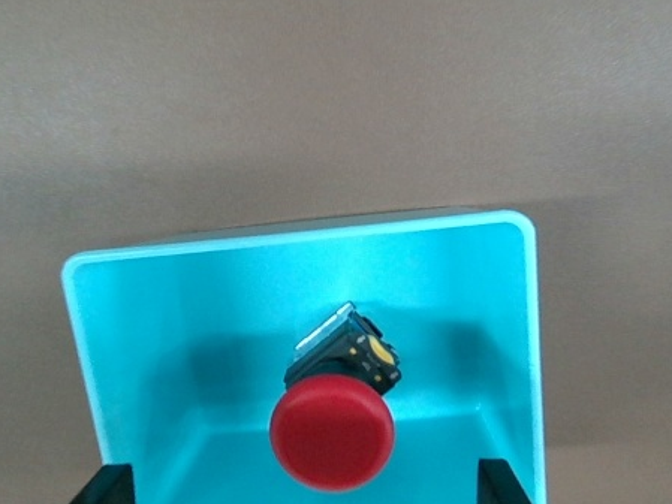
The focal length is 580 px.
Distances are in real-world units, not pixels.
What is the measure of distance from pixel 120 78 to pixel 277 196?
0.078 m

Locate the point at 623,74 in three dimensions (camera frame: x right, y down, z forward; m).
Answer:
(0.111, -0.069, 0.221)

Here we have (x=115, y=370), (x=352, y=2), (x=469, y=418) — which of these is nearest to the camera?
(x=115, y=370)

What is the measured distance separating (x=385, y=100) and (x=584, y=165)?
83 mm

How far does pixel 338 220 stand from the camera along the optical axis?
23.3cm

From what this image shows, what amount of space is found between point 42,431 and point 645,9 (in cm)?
31.0

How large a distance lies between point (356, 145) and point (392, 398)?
0.110 meters

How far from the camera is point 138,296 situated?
0.702ft

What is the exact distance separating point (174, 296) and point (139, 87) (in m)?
0.086

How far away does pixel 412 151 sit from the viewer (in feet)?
0.759

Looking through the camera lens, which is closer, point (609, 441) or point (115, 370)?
point (115, 370)

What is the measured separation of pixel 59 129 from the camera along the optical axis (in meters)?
0.238

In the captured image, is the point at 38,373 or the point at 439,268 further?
the point at 38,373

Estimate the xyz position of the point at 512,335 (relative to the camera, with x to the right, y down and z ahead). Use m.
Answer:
(0.059, 0.028, 0.194)

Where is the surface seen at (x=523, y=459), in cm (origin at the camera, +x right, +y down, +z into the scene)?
(6.3, 7.1, 19.4)

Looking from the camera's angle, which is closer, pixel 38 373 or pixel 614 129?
pixel 614 129

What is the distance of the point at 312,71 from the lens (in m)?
0.228

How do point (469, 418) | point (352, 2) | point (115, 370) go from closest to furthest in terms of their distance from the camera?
point (115, 370) < point (352, 2) < point (469, 418)

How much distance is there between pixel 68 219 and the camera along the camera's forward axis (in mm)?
246

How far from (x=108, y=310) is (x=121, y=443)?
0.148ft

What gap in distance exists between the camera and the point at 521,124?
0.227m

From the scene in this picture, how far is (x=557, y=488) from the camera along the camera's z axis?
257mm

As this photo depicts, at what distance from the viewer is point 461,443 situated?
9.22 inches
